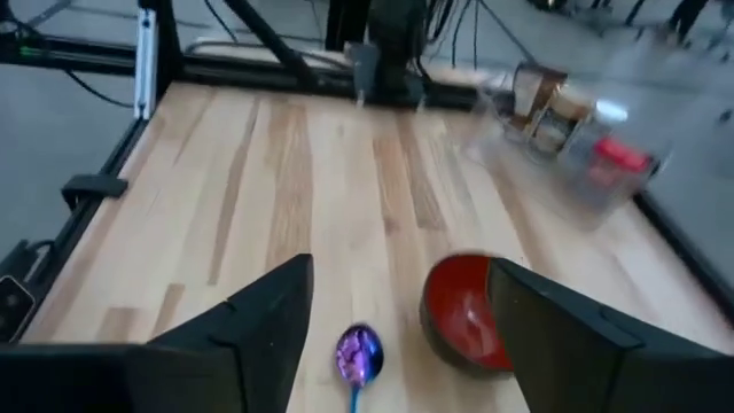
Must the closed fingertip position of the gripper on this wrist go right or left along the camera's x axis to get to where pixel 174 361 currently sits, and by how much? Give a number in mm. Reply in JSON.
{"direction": "left", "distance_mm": 33}

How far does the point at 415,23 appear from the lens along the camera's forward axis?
0.571 metres

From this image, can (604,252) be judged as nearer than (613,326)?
No

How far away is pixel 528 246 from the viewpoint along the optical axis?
0.473 metres

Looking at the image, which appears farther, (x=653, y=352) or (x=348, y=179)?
(x=348, y=179)

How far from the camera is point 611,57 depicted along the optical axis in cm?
373.0

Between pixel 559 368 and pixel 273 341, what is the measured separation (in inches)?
2.22

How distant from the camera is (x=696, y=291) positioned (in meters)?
0.464

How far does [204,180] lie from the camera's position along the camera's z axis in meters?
0.460

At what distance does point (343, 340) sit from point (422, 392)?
3.26 inches

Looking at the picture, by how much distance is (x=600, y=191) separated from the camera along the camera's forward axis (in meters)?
0.532

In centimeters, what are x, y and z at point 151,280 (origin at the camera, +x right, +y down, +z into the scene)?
(-20.7, 6.9, 35.6)

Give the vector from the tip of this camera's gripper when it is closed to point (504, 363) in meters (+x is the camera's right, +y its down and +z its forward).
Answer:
(0.101, 0.108, 0.195)

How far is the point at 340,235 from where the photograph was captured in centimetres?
43.4

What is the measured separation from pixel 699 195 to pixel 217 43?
2.762 meters

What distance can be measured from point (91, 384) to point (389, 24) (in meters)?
0.619

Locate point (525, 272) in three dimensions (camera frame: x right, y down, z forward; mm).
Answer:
(39, 16, 92)

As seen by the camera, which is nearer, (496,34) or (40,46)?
(40,46)

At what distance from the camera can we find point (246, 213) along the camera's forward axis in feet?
1.421

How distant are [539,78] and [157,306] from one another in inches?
23.51

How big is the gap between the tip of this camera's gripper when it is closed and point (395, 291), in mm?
294

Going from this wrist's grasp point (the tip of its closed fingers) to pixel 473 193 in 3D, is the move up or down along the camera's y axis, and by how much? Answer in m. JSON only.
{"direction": "up", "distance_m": 0.040}

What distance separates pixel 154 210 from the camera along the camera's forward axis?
415 millimetres

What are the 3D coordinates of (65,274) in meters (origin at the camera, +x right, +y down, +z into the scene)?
(-0.282, 0.062, 0.345)

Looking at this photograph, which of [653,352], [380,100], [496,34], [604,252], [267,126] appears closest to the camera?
[653,352]

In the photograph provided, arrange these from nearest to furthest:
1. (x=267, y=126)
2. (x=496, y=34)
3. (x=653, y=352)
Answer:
(x=653, y=352) < (x=267, y=126) < (x=496, y=34)

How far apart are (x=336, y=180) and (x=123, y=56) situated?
1.392 feet
